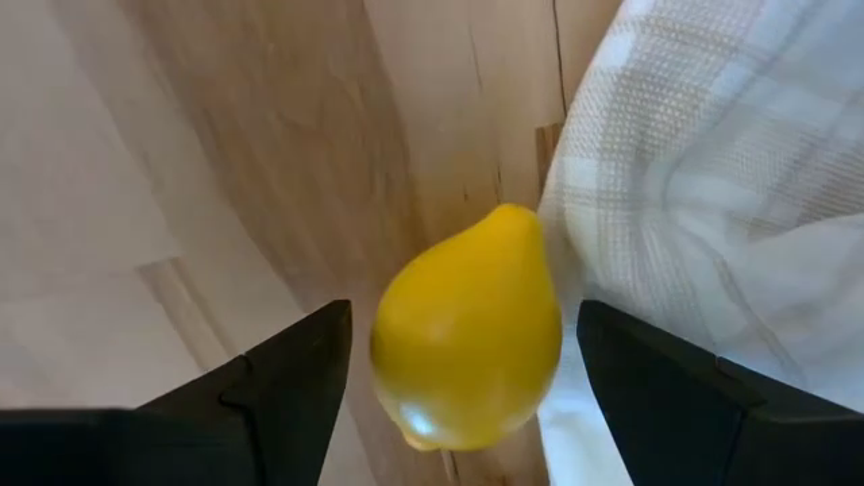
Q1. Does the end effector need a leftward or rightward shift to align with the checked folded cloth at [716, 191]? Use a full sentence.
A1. The checked folded cloth at [716, 191] is positioned to the gripper's right.

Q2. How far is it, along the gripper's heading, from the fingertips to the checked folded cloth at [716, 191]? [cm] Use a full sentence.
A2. The axial distance from the jaws to the checked folded cloth at [716, 191] is 1.0 cm.

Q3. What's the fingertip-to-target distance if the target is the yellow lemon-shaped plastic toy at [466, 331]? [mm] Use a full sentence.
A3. Right now, the yellow lemon-shaped plastic toy at [466, 331] is 18 mm from the gripper tips.

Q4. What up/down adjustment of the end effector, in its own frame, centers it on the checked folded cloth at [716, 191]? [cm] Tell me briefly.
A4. It's 3.1 cm up in the gripper's frame.

